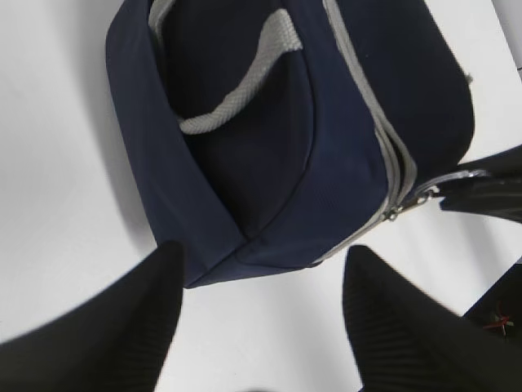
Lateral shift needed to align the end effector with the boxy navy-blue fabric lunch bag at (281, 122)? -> In the left-right direction, the boxy navy-blue fabric lunch bag is displaced from the claw by 0.7cm right.
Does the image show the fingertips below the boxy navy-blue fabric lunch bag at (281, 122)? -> Yes.
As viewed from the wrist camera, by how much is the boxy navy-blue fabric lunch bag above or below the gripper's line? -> According to the wrist camera, the boxy navy-blue fabric lunch bag sits relative to the claw's center line at 3.0cm up.
